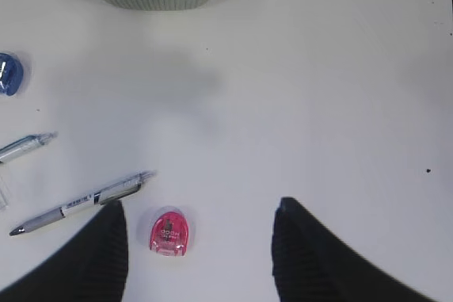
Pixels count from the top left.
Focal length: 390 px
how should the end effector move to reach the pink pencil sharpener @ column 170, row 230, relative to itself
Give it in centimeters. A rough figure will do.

Left: 2 cm; down: 17 cm; forward: 20 cm

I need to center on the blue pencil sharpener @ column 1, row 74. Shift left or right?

Left

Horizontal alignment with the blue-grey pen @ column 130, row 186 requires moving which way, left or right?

Left

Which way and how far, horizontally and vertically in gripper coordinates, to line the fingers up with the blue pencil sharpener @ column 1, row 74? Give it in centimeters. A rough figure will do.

Left: 19 cm; down: 4 cm

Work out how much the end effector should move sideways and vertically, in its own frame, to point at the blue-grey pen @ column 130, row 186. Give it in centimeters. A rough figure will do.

Left: 6 cm; down: 14 cm

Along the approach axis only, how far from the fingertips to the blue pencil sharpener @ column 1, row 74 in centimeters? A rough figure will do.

29 cm

